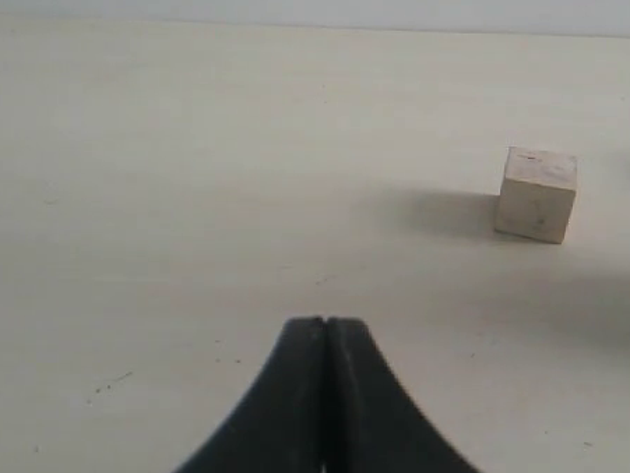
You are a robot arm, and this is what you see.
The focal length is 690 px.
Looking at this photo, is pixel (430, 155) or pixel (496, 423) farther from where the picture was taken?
pixel (430, 155)
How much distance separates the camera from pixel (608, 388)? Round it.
13 inches
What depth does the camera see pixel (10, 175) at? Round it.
18 inches
